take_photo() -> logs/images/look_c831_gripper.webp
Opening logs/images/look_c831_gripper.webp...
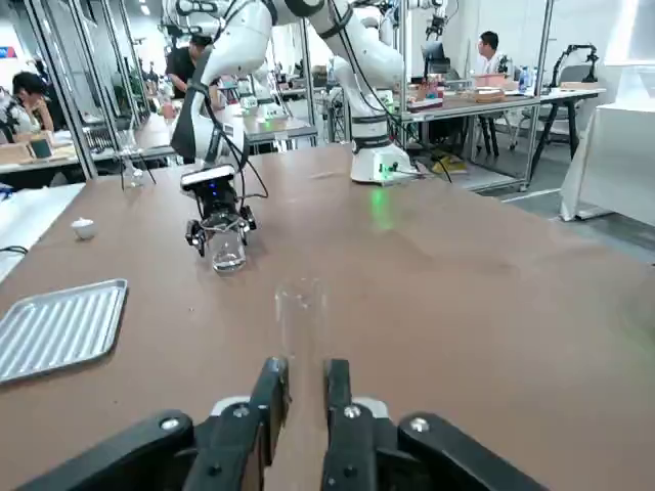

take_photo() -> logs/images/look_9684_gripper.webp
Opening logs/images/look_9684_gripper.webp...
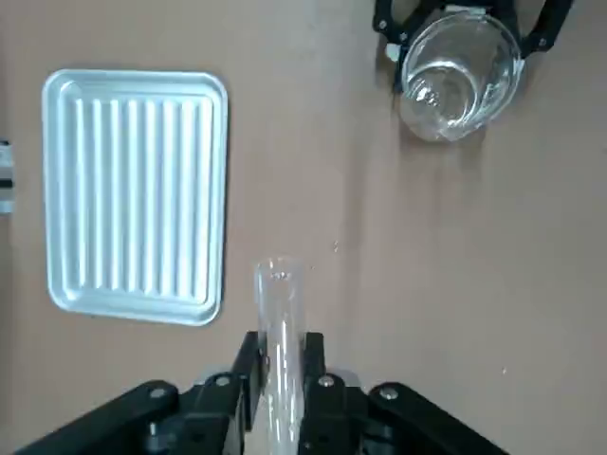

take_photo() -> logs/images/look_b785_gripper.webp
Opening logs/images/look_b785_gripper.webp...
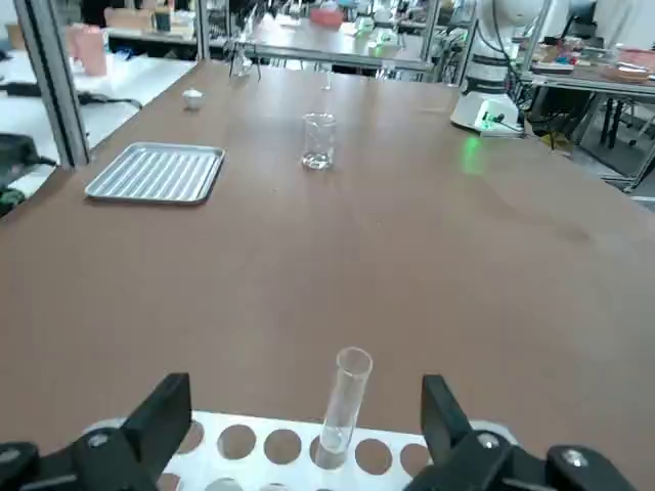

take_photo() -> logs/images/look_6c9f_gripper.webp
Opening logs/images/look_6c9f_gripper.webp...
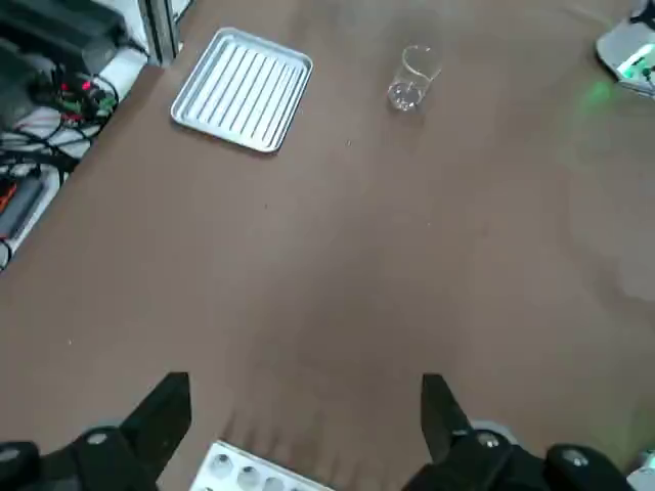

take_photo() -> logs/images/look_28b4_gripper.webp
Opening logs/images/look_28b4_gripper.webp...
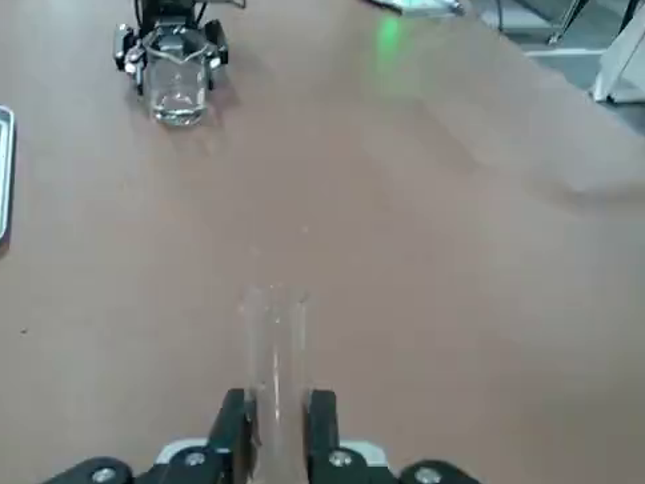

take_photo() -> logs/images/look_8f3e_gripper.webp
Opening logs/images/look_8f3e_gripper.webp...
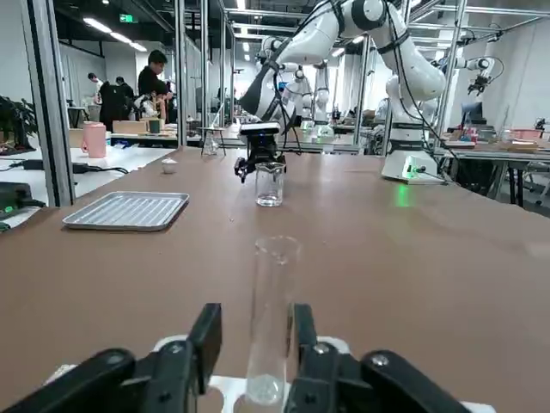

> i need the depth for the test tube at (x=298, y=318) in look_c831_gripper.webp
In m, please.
0.142 meters.
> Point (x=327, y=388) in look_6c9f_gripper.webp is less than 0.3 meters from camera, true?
No.
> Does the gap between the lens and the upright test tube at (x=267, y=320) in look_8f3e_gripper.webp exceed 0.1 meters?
Yes.
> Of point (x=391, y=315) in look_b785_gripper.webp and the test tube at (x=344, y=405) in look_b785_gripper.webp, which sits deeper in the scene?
Point (x=391, y=315) in look_b785_gripper.webp.
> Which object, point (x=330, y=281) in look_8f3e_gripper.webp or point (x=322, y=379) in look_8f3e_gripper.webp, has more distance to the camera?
Point (x=330, y=281) in look_8f3e_gripper.webp.
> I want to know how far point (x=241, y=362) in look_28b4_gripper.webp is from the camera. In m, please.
0.444 meters.
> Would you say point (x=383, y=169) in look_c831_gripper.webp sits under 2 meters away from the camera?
Yes.
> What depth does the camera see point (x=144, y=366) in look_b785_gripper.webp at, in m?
0.396 meters.
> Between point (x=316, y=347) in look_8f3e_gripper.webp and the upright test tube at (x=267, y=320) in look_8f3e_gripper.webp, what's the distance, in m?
0.036 meters.
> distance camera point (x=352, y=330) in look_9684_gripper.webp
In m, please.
0.384 meters.
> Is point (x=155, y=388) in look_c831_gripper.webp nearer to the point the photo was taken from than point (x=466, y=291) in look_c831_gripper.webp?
Yes.
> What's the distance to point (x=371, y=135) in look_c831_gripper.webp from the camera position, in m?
1.243 meters.
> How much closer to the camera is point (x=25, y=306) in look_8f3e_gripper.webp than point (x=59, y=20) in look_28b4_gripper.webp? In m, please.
0.462 meters.
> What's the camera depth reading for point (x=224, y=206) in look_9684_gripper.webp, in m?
0.380 meters.
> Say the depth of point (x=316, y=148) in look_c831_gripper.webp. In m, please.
1.863 meters.
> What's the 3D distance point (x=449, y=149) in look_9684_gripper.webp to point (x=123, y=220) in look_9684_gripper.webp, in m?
0.341 meters.
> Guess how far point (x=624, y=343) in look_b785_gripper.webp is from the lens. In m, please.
0.494 meters.
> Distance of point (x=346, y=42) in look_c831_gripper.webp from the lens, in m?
1.037 meters.
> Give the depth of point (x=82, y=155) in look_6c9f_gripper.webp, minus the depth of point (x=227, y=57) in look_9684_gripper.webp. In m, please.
0.267 meters.
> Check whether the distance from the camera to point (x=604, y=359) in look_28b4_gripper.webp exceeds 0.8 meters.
No.
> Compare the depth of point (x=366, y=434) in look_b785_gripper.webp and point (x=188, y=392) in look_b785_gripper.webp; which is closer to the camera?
Point (x=188, y=392) in look_b785_gripper.webp.
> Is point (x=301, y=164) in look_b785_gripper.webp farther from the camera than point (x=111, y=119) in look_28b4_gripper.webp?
Yes.
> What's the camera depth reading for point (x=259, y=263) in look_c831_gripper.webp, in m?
0.831 meters.
